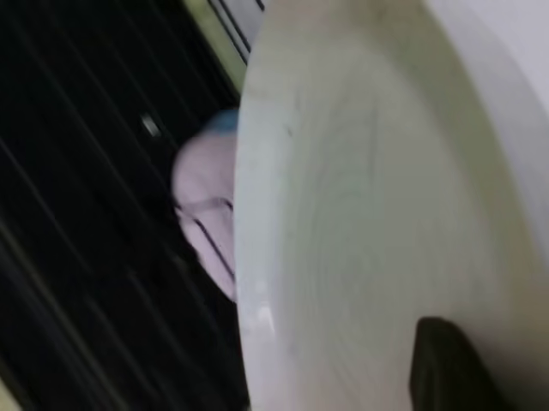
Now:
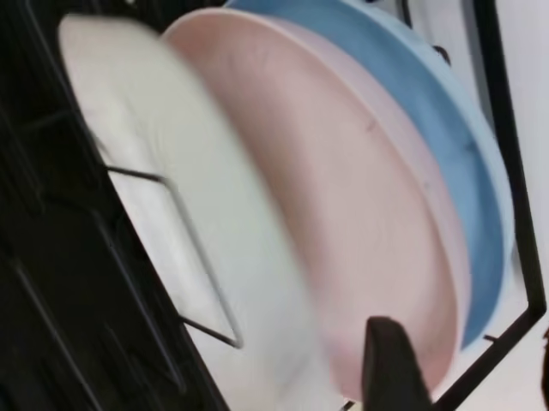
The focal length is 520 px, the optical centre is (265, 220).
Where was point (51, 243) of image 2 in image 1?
[144, 306]
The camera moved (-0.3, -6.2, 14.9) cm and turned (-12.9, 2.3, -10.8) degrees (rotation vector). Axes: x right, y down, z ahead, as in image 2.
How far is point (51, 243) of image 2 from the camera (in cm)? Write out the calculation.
Match in image 1: (144, 306)
Lens distortion: small
Without the rotation = (144, 306) rotated by (12.9, -2.3, 10.8) degrees = (120, 163)
Parallax in y = 163 - 243 = -80 px
Pixels from centre = 163 - 220 = -57 px
Depth = (focal length · move down - pixels from centre · move ahead) / parallax = (520 · (-6.2) - (-57) · 14.9) / (-80) = (-3224 - (-849.3)) / (-80) = -2374.7 / (-80) = 29.7 cm
